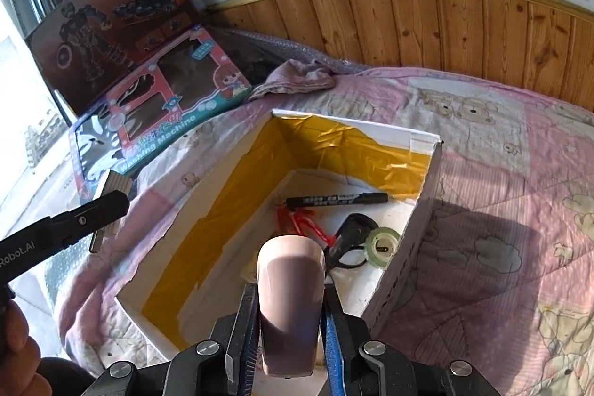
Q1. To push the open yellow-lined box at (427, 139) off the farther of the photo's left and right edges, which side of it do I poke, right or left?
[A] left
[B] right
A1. [B]

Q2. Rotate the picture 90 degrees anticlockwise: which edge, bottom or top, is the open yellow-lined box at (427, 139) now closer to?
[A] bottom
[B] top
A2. [B]

